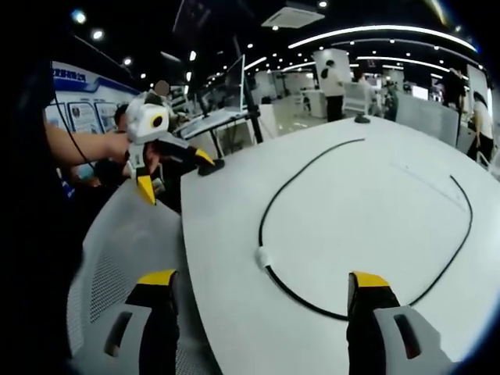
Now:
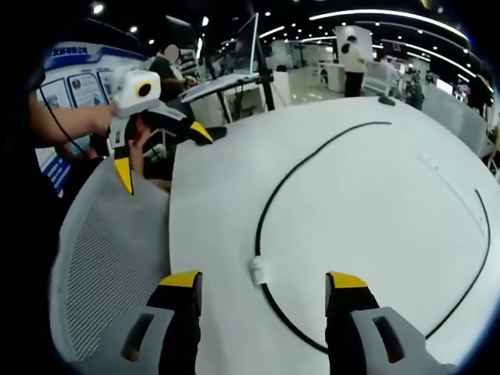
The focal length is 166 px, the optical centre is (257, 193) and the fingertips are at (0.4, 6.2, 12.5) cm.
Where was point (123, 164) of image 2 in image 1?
[147, 180]
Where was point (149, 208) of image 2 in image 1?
[164, 226]
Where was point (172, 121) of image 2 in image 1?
[179, 149]
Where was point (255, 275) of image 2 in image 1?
[261, 260]
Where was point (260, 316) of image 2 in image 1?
[267, 292]
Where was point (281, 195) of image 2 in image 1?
[276, 205]
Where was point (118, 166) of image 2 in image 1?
[142, 181]
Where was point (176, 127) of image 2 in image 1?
[182, 154]
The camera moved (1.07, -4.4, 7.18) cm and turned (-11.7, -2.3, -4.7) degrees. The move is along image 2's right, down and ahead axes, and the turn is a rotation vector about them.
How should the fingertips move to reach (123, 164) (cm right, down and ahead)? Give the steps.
In image 1: (147, 180)
Lens distortion: too large to triangulate
Depth by eye ≈ 15.1 cm
Right of the camera ≈ -16.3 cm
Down from the camera ≈ -3.6 cm
From the fingertips = (right, down, depth) - fingertips = (-16.3, -3.6, 15.1) - (0.4, 6.2, 12.5) = (-16.7, -9.8, 2.6) cm
Between the fingers? no
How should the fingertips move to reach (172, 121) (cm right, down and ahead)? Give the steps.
In image 1: (179, 149)
Lens distortion: too large to triangulate
Depth by eye ≈ 22.9 cm
Right of the camera ≈ -14.1 cm
Down from the camera ≈ -12.0 cm
From the fingertips = (right, down, depth) - fingertips = (-14.1, -12.0, 22.9) - (0.4, 6.2, 12.5) = (-14.5, -18.2, 10.4) cm
Between the fingers? no
